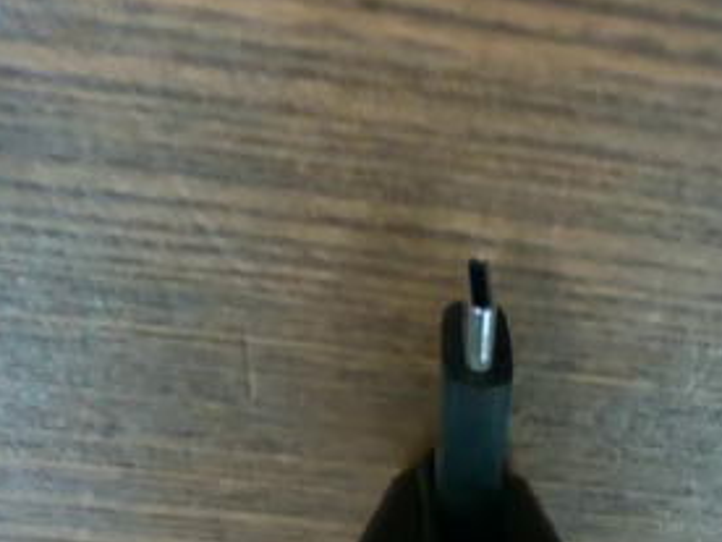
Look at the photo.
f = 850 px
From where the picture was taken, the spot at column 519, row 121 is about 0.077 metres away.
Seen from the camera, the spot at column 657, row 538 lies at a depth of 0.098 metres.
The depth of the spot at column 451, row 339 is 0.084 metres.
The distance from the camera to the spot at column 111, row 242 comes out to 0.085 metres.
